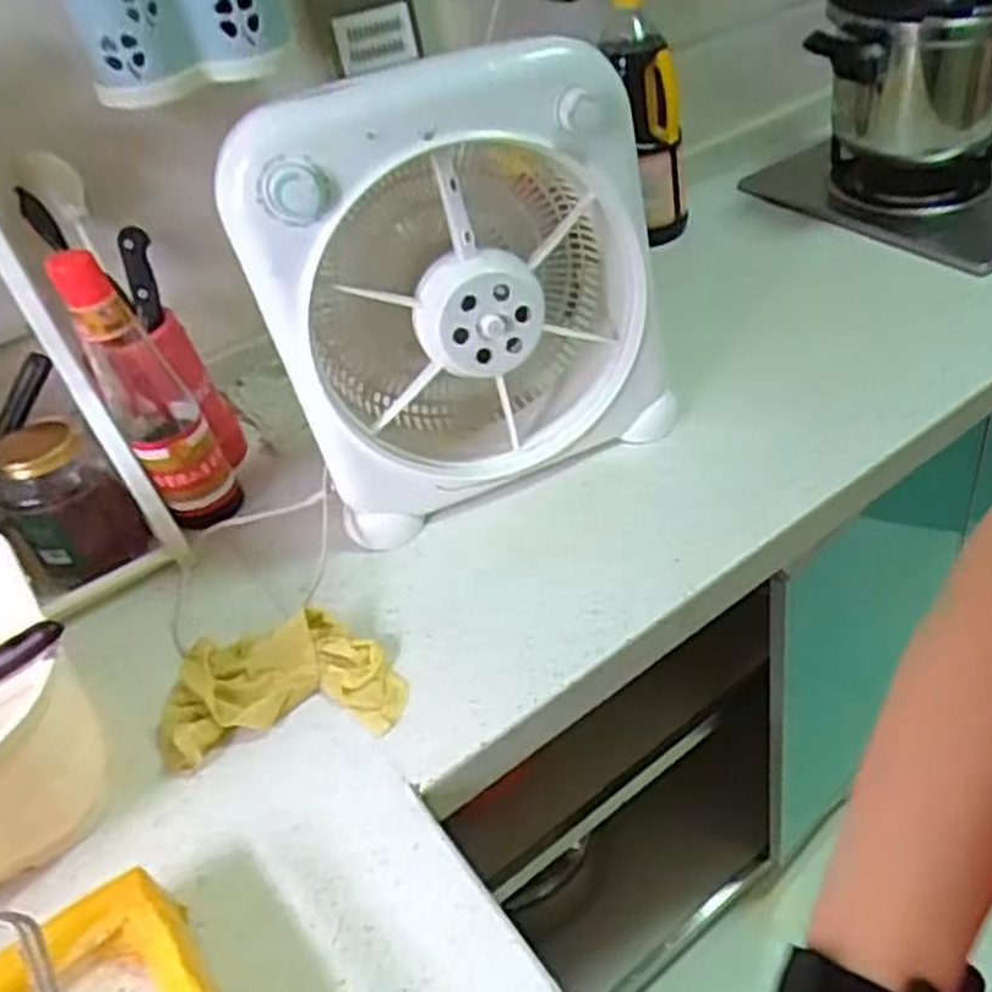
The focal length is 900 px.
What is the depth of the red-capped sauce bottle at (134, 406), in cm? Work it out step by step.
Edges: (59, 251), (221, 521)
True size ≈ 27.1 cm
Size in the image = √((221 - 59)² + (521 - 251)²) = 315 px
Distance = focal length · true size / size in the image = 900 · 27.1 / 315 = 77.4 cm
